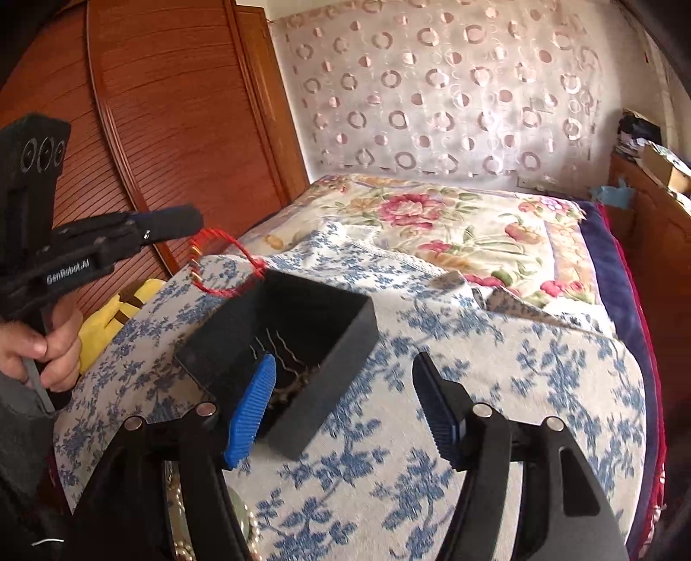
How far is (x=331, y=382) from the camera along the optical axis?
17.6 centimetres

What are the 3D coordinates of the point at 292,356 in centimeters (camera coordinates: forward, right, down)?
(23.8, -4.8, 6.0)

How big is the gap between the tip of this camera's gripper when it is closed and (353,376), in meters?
0.083

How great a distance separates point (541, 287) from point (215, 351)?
741mm

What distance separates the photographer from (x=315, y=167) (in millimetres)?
2177

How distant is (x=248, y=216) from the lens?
1147mm

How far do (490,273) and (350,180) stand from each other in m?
0.908

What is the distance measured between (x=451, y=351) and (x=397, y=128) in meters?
1.917

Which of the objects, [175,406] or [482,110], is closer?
[175,406]

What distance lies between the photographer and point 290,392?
190 mm

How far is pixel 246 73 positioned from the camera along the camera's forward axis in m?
0.869

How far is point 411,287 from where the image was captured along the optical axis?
651 millimetres

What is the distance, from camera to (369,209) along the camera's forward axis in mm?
1095

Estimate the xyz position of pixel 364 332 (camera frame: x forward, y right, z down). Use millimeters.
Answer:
(199, 16, 31)

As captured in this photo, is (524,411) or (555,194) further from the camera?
(555,194)

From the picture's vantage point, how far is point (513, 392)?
16.5cm

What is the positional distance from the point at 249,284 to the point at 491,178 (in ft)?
6.312

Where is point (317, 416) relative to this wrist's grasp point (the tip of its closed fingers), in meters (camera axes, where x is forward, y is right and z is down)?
(0.043, -0.020, 0.051)

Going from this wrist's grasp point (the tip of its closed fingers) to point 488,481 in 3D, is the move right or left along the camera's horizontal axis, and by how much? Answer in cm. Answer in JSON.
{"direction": "right", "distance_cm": 3.4}

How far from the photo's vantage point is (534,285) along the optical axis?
581 millimetres

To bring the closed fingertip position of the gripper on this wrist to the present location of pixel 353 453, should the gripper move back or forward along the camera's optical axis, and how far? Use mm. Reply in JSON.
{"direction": "forward", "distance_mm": 35}

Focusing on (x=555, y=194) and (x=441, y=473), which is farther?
(x=555, y=194)

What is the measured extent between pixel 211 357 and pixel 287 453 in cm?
12.5

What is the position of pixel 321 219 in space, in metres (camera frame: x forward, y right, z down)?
(1.052, -0.090, -0.290)

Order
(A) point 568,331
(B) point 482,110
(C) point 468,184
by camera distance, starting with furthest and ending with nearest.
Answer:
(C) point 468,184
(B) point 482,110
(A) point 568,331

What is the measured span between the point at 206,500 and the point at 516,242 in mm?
945

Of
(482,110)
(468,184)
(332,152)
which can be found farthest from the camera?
(332,152)
